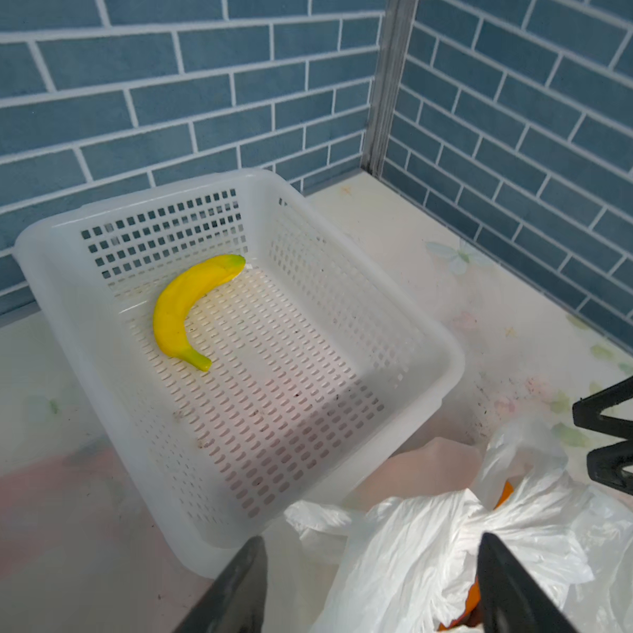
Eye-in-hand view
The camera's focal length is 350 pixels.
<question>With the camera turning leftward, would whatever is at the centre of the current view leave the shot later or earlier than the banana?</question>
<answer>Earlier</answer>
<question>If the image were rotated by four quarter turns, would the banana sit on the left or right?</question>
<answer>Left</answer>
